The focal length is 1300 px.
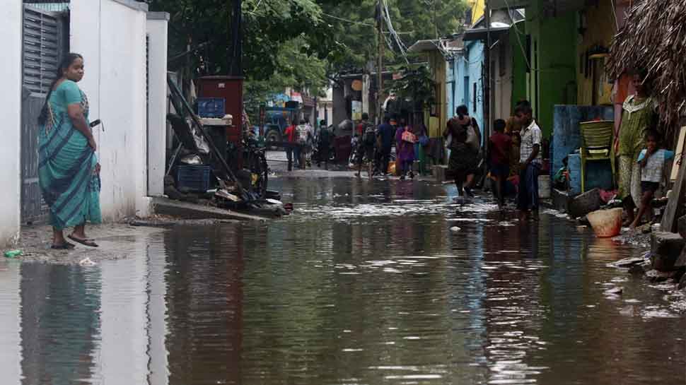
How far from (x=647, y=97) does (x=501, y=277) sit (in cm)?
518

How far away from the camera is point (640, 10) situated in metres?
14.6

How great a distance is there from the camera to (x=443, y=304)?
9430 millimetres

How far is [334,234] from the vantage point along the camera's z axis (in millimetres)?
15883

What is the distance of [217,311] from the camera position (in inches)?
356

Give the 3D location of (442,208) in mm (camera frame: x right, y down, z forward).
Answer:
(1624, 266, 21203)

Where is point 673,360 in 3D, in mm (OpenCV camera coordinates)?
(1811, 922, 7105)

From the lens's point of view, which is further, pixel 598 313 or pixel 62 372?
pixel 598 313

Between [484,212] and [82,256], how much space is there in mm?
9117

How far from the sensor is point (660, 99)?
47.2 ft

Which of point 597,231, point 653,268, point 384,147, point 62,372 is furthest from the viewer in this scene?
point 384,147

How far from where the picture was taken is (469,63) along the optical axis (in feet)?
130

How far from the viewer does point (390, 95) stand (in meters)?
49.7

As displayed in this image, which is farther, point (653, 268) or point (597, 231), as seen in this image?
point (597, 231)

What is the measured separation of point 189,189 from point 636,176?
689 centimetres

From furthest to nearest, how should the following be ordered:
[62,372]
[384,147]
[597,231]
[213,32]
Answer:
1. [384,147]
2. [213,32]
3. [597,231]
4. [62,372]

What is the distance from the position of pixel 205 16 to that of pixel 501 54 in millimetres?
8586

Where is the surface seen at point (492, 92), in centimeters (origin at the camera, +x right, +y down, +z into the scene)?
(413, -275, 3581)

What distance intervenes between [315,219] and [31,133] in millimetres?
5333

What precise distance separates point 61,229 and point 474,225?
21.4ft

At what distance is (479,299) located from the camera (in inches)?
381

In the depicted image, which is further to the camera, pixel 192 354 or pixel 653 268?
pixel 653 268

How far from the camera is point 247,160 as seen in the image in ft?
78.4
